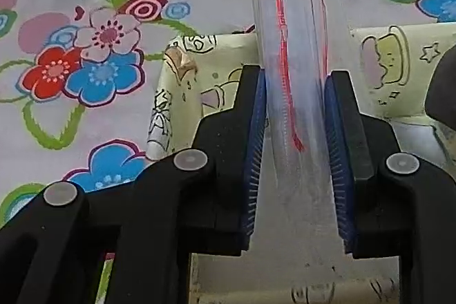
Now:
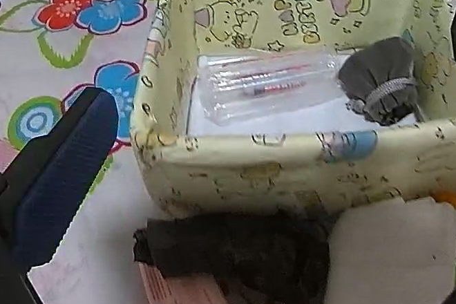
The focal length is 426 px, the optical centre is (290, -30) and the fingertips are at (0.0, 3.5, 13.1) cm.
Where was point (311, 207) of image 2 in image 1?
out of view
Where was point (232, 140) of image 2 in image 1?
[266, 301]
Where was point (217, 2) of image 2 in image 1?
[227, 83]
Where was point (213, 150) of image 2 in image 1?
out of view
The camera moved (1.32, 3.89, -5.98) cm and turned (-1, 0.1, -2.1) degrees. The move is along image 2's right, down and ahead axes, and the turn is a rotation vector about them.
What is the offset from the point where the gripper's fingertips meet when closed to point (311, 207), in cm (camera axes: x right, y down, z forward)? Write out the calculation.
Same point in image 1: out of view, so can't triangulate
Depth: about 22.6 cm
Right of the camera: about 1.3 cm
Down from the camera: about 14.2 cm
From the fingertips = (right, down, depth) - fingertips = (1.3, 14.2, 22.6) - (0.0, 3.5, 13.1) = (1.3, 10.7, 9.5) cm
Between the fingers? no
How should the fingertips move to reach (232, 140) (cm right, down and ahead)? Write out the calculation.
Same point in image 1: (266, 301)
Lens distortion: too large to triangulate
Depth: about 18.1 cm
Right of the camera: about -2.6 cm
Down from the camera: about 7.7 cm
From the fingertips = (right, down, depth) - fingertips = (-2.6, 7.7, 18.1) - (0.0, 3.5, 13.1) = (-2.6, 4.2, 5.0) cm
Between the fingers? no
